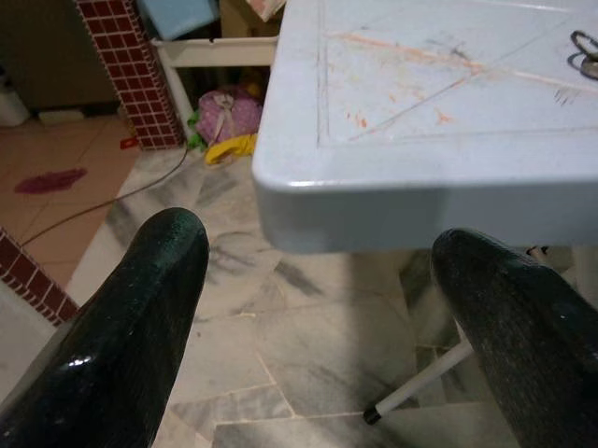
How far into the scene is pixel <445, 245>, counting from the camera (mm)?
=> 98 mm
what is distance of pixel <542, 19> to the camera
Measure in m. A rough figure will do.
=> 0.27 m
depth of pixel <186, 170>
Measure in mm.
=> 1440 mm
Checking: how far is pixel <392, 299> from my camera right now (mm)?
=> 969 mm
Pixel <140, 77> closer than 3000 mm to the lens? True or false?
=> True
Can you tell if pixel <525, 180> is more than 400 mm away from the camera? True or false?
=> False
